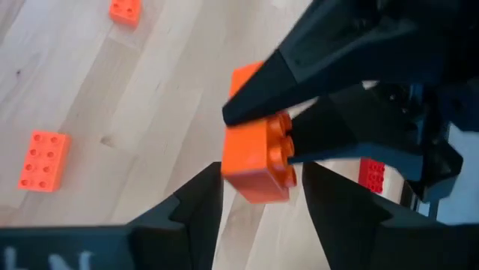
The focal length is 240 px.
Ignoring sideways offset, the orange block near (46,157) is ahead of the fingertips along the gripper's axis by 14 cm.
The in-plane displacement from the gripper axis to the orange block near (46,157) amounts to 22 cm left and 6 cm down.
